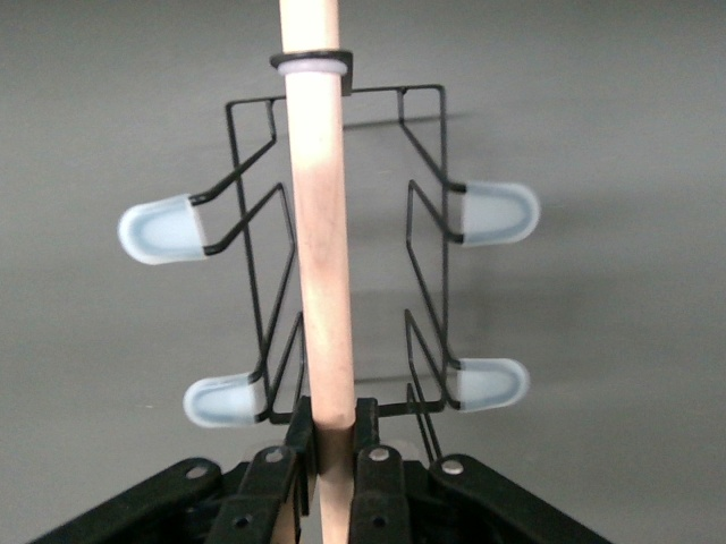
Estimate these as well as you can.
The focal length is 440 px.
Quick one: depth of the pale-tipped pegs at (159, 230)? Tell me briefly. If it isn't there, say 'n/a'.
The pale-tipped pegs at (159, 230) is at a depth of 5.4 in.

